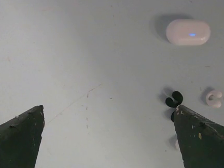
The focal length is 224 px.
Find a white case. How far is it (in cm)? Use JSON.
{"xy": [188, 31], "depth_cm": 33.1}
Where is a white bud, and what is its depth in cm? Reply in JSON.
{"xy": [214, 97], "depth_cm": 34.9}
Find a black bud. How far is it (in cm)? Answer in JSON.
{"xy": [177, 97], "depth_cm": 33.9}
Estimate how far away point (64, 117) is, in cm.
33.0
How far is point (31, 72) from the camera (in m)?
0.330
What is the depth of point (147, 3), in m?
0.352
